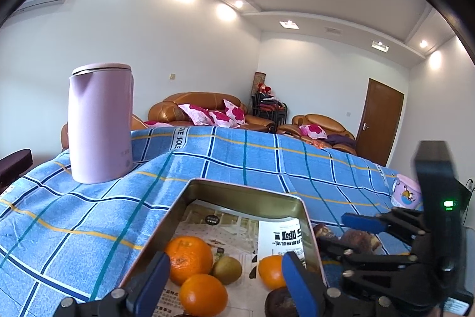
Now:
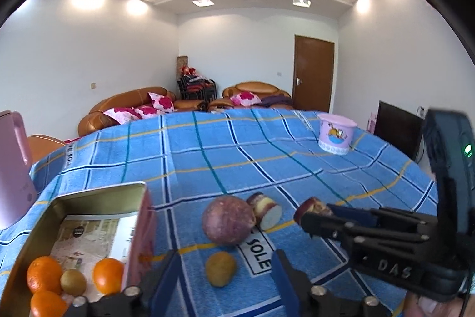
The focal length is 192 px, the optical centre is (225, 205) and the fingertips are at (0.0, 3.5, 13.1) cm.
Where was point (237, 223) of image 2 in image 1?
[367, 251]
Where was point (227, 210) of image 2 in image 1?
[363, 239]
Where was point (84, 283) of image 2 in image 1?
[239, 274]
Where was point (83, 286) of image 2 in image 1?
[237, 276]
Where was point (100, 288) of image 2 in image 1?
[269, 282]
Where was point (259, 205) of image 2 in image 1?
[372, 241]
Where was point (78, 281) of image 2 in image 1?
[234, 270]
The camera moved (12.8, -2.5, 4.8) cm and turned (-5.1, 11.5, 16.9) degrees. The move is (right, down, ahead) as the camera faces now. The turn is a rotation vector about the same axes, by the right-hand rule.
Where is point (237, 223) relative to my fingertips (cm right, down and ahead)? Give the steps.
Same point in image 1: (367, 251)
Lens distortion: too large to triangulate
Depth by eye ~ 16.4 cm
Right of the camera = (x - centre x) * depth / focal length = (237 - 225) * 16.4 / 192 = 1.0 cm
Down from the camera = (y - centre y) * depth / focal length = (223 - 205) * 16.4 / 192 = 1.5 cm
From the fingertips = (right, down, depth) - fingertips = (1.0, 1.5, 16.4) - (0.0, 3.5, 13.1) = (1.0, -2.0, 3.3) cm
Between the fingers? no
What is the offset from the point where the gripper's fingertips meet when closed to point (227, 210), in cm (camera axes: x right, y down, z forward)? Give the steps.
Same point in image 1: (363, 239)
Lens distortion: too large to triangulate
Depth by eye ~ 16.6 cm
Right of the camera = (x - centre x) * depth / focal length = (227 - 225) * 16.6 / 192 = 0.2 cm
Down from the camera = (y - centre y) * depth / focal length = (210 - 205) * 16.6 / 192 = 0.4 cm
From the fingertips = (right, down, depth) - fingertips = (0.2, 0.4, 16.6) - (0.0, 3.5, 13.1) = (0.2, -3.1, 3.5) cm
Between the fingers? no
